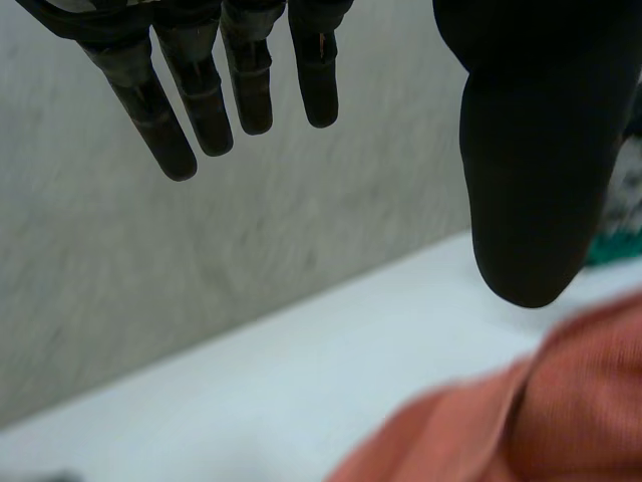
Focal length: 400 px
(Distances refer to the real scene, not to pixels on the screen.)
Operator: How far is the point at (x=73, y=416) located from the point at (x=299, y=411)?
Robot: ~338 millimeters
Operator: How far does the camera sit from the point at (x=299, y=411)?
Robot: ~394 millimeters
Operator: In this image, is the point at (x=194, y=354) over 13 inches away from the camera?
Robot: yes
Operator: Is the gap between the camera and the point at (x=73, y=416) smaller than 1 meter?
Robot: yes
